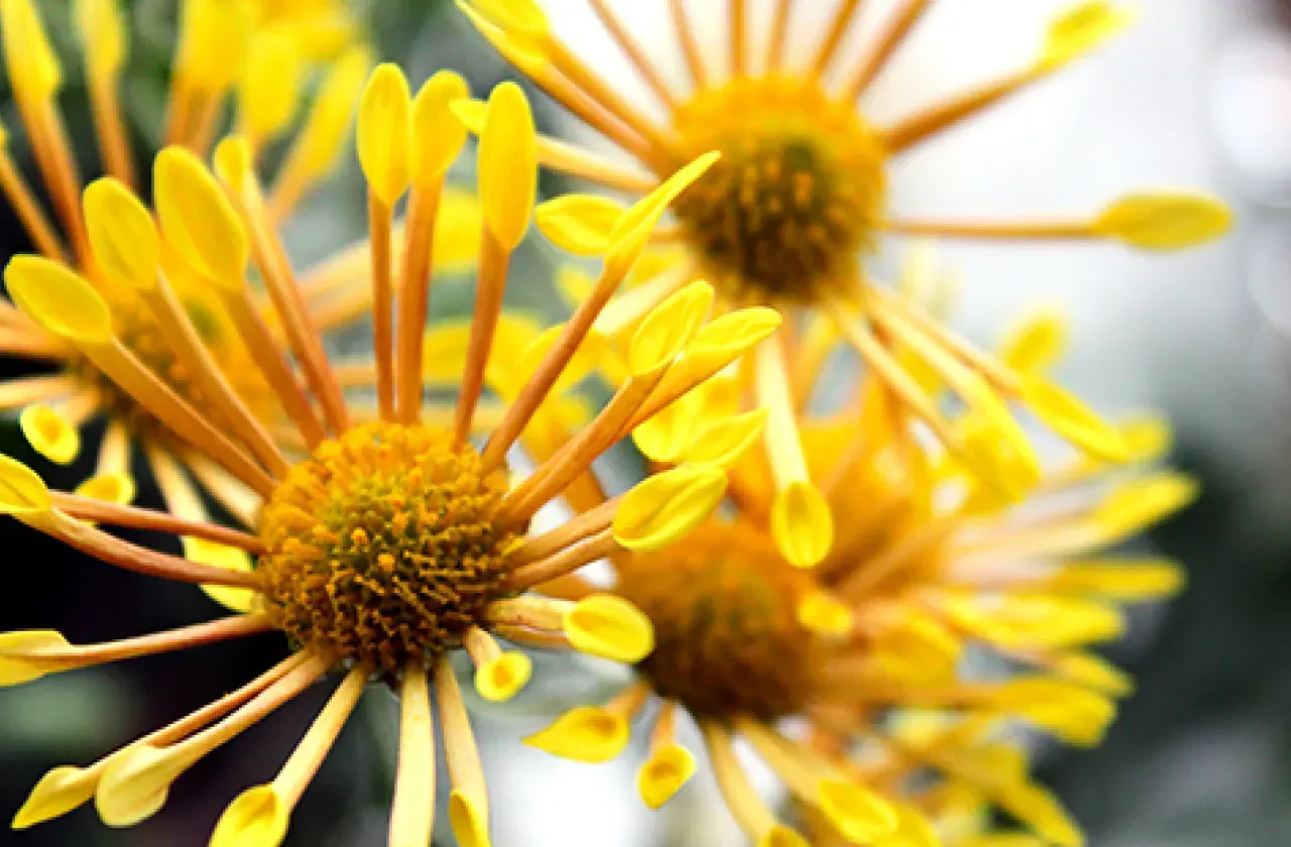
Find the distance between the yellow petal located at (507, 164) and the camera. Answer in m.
0.136 m
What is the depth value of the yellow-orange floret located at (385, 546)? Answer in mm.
140 mm
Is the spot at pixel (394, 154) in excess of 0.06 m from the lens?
yep
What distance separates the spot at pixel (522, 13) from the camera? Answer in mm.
148 mm
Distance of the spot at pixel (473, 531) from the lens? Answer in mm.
140 mm
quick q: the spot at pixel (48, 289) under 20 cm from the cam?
yep
